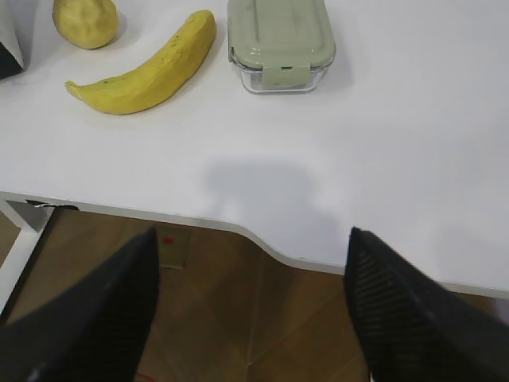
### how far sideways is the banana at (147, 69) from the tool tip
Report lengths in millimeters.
Probably 99 millimeters to the left.

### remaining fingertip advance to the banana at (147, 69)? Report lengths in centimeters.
Roughly 30.5 centimeters.

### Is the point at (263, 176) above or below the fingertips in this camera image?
In the camera image, the point at (263, 176) is above the fingertips.

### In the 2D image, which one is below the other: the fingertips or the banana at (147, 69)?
The fingertips appear below the banana at (147, 69) in the 2D image.

